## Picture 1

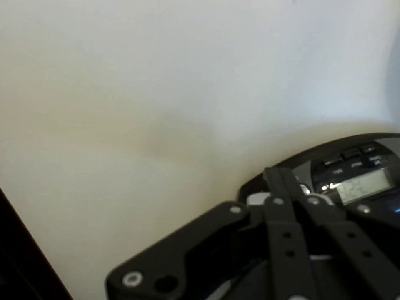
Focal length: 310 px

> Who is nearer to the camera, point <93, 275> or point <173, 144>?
point <173, 144>
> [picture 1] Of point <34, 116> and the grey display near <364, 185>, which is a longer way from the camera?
the grey display near <364, 185>
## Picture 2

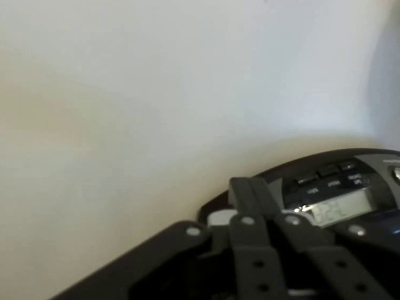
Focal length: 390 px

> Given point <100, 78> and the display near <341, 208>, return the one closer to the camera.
point <100, 78>
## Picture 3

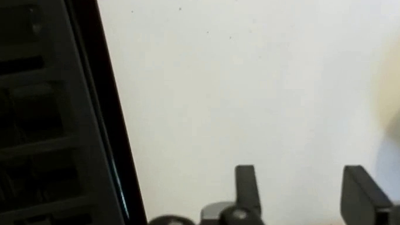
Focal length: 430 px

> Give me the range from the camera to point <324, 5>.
35.1 cm
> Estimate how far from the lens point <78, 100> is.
31.8 cm
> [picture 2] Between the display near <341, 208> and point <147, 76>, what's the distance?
12.0 cm
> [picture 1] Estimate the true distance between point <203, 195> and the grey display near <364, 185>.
9.6 cm
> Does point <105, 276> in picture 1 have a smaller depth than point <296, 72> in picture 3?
yes
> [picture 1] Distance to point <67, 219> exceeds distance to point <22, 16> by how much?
4.7 cm
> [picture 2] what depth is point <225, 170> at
21.2 cm
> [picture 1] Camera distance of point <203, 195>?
19.0 cm
